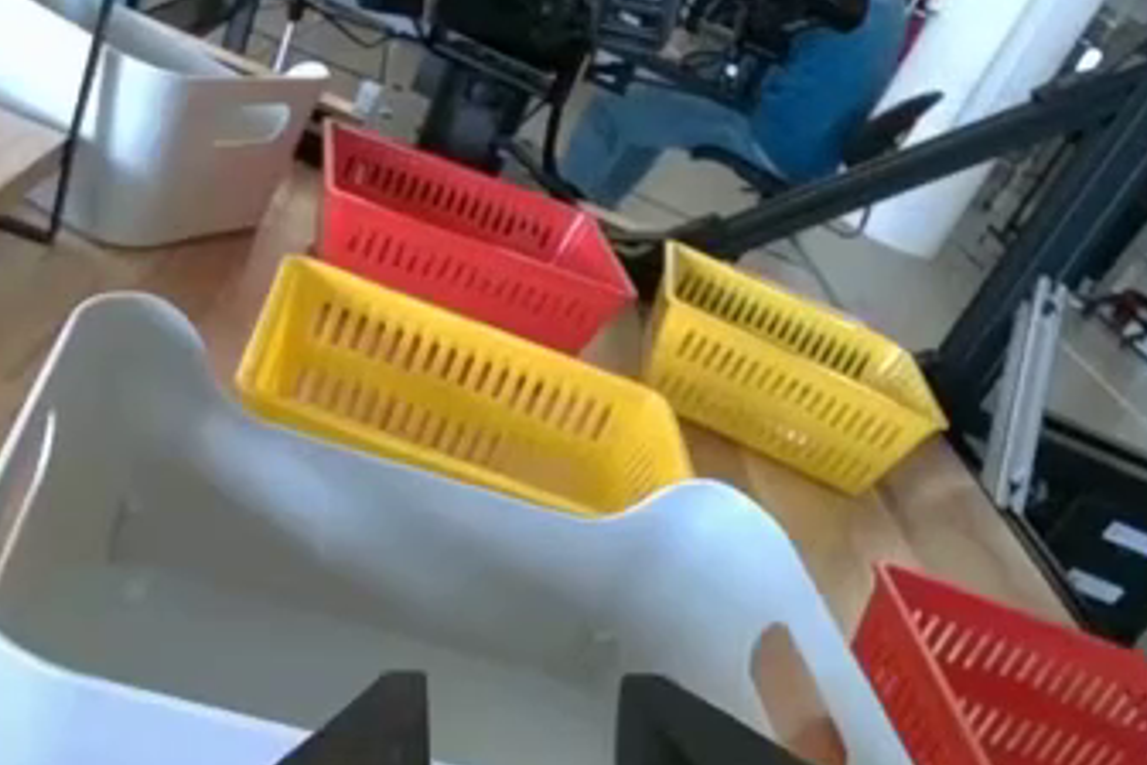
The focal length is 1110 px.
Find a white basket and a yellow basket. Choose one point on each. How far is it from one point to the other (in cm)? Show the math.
White basket: pixel (196, 128), depth ~ 47.3 cm
Yellow basket: pixel (769, 370), depth ~ 54.2 cm
Gap across the image ~ 28.2 cm
Depth gap = 54.2 - 47.3 = 6.9 cm
Total distance = sqrt(gap across the image**2 + depth gap**2) = sqrt(28.2**2 + 6.9**2) = 29.0 cm
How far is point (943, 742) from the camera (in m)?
0.31
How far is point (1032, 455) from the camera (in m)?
0.68
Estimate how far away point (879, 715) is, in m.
0.24
